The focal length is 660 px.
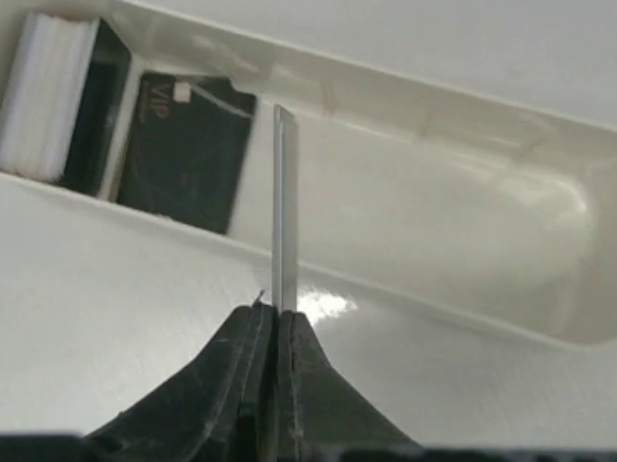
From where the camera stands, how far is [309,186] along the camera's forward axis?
1.227 ft

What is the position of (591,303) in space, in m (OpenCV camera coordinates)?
(0.146, 0.038, 0.342)

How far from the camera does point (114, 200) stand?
375mm

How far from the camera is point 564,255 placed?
0.361m

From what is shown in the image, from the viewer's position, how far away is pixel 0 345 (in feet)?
1.241

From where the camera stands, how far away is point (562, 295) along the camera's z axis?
358 mm

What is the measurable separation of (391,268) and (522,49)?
0.492ft

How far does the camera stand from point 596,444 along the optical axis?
347 millimetres

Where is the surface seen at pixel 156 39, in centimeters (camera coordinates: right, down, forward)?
(-8.2, -10.3, 35.1)

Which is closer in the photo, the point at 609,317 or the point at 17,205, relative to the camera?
the point at 609,317

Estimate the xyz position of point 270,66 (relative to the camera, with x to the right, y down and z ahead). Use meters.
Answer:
(-0.020, -0.085, 0.340)

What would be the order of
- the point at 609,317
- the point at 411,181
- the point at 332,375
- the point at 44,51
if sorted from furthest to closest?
the point at 411,181
the point at 44,51
the point at 609,317
the point at 332,375

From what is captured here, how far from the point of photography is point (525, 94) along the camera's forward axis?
1.246ft

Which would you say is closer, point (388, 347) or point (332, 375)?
point (332, 375)

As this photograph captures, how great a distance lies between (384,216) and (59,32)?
198mm

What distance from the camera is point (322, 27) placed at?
0.392 metres

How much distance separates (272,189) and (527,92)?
157 mm

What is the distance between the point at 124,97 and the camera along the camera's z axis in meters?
0.385

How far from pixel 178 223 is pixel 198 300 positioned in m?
0.046

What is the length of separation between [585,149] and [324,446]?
296 millimetres

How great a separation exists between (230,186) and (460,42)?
0.158 metres

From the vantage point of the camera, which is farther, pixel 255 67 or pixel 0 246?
pixel 0 246

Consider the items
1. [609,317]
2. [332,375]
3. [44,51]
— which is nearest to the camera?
[332,375]
